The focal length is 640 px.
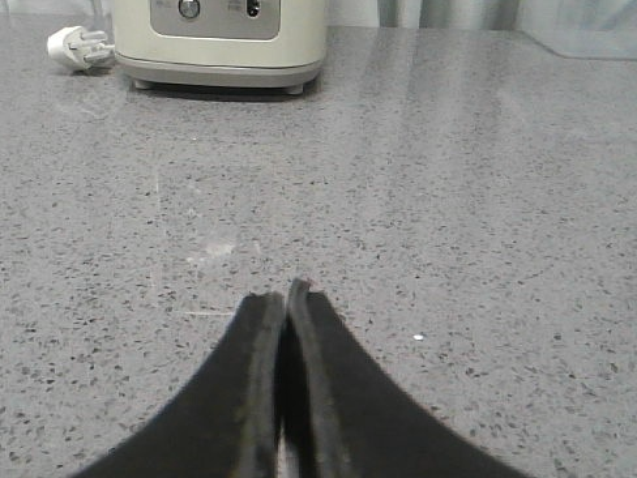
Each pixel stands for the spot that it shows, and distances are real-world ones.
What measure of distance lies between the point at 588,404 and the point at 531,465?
0.035 metres

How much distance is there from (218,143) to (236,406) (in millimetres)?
306

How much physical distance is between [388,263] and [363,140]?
13.4 cm

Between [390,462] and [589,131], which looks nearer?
[390,462]

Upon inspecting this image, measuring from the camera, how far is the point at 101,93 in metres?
0.433

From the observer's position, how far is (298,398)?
0.096 meters

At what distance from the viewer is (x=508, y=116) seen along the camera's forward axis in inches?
17.19

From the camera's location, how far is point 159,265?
0.259m

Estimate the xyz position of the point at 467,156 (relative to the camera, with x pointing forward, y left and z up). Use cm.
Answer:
(37.6, -8.7, 4.8)

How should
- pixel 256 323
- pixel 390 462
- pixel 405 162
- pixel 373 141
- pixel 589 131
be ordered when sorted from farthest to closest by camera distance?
pixel 589 131 → pixel 373 141 → pixel 405 162 → pixel 256 323 → pixel 390 462

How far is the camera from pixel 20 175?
321 mm

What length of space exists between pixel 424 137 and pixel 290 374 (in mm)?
310

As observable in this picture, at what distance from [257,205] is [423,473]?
0.808 ft

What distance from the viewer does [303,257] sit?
27.0 cm

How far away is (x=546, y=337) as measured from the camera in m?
0.238

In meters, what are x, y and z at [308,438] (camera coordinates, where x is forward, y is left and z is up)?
(0.082, 0.001, -0.025)

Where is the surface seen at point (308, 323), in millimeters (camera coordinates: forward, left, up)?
(107, 2, -14)

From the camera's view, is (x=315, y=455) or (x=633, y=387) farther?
(x=633, y=387)

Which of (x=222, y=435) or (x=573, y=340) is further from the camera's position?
(x=573, y=340)

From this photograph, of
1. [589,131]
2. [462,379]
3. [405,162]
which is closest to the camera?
[462,379]

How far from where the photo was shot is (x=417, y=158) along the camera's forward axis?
368 millimetres

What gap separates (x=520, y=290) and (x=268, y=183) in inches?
5.26

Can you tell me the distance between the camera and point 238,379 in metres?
0.087
